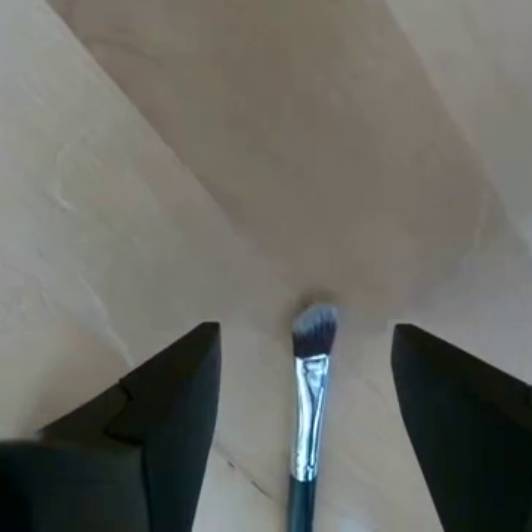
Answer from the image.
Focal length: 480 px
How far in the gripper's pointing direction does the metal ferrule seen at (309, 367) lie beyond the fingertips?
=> 0.7 cm.
